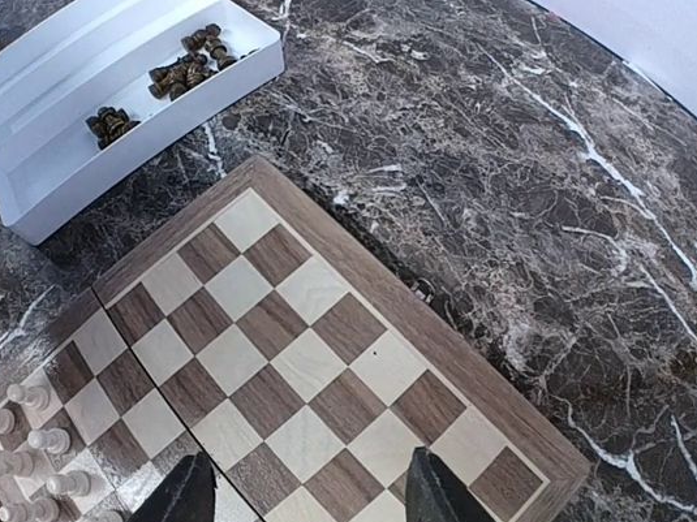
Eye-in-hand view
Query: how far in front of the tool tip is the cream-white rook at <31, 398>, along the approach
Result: 10.0cm
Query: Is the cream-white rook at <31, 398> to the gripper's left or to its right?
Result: left
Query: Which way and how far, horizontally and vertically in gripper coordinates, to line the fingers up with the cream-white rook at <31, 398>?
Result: 16.7cm left, 8.9cm down
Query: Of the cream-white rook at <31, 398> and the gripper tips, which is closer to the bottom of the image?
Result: the gripper tips
